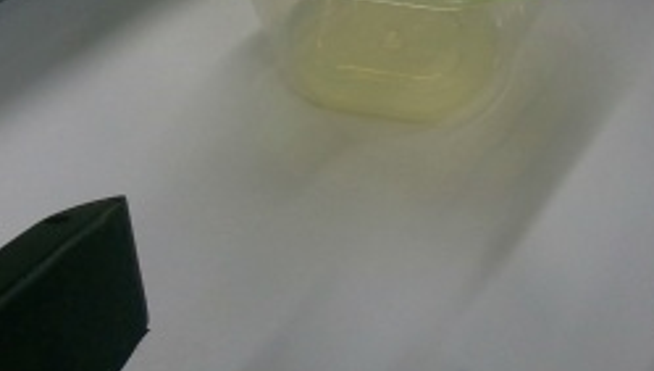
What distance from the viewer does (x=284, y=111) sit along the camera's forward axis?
175 mm

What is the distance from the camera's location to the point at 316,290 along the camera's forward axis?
5.54 inches

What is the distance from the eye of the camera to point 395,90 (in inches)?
7.03

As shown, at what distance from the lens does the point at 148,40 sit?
19.5cm

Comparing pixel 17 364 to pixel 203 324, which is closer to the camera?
pixel 17 364

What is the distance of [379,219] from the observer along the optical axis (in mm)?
152

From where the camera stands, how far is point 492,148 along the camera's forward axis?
16.4cm

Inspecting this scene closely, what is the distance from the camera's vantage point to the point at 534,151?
163 mm

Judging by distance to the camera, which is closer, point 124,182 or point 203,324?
point 203,324

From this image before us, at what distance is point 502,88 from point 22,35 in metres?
0.156

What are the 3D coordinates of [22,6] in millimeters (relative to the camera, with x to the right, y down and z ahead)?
(-102, -60, 206)

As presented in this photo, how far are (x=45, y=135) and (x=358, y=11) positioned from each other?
106mm

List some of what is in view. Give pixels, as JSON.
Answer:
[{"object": "container", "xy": [403, 11]}]

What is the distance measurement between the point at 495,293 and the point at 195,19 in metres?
0.133

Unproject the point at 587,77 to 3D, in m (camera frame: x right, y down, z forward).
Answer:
(0.083, -0.034, 0.179)

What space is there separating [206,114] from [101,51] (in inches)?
1.79

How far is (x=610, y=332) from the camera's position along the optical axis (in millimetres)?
131

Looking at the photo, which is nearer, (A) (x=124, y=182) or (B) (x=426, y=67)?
(A) (x=124, y=182)
